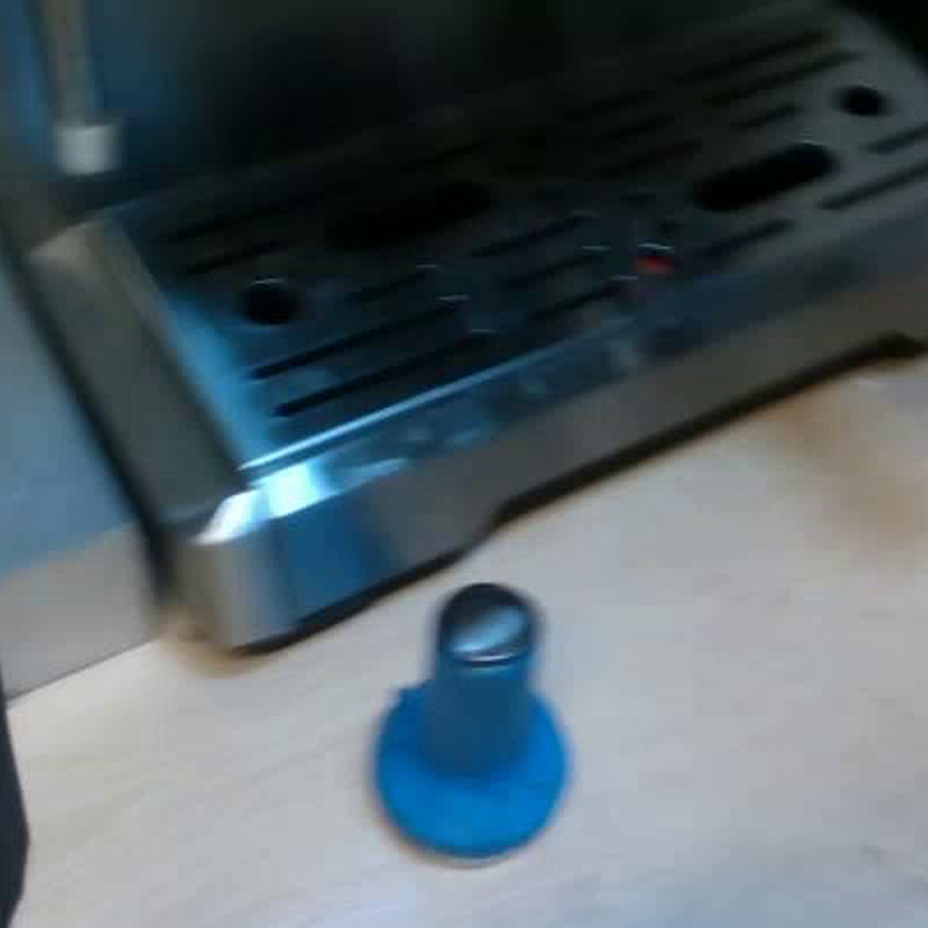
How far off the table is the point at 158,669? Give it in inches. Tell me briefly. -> Its height is 0.0 in.
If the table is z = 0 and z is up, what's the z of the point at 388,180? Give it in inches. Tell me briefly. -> It's 2.2 in up.
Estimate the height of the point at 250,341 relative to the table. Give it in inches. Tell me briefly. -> Its height is 2.2 in.
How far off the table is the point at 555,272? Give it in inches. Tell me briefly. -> Its height is 2.2 in.
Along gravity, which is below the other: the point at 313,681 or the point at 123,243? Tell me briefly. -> It's the point at 313,681.
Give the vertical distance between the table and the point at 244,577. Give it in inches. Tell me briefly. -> Its height is 1.5 in.
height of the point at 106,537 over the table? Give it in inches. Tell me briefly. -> It's 2.0 in up.
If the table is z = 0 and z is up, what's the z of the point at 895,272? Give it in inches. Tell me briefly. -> It's 1.9 in up.
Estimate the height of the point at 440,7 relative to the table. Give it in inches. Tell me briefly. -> It's 3.7 in up.
